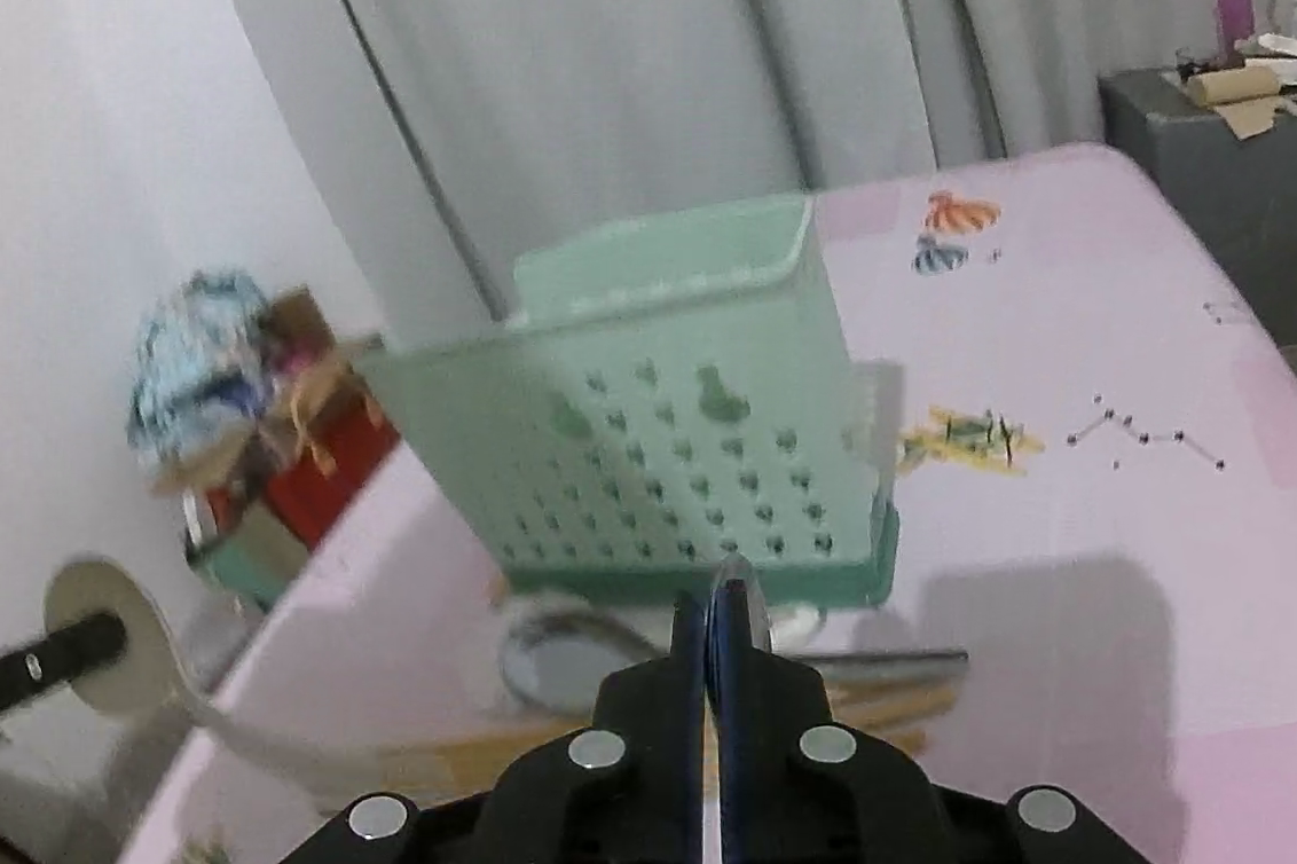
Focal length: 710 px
Operator: depth of the mint green utensil holder near (666, 427)
Robot: Approx. 0.230 m.
Operator: Find the grey cabinet. Give the pixel, then the depth in m.
Robot: (1273, 198), 0.723 m
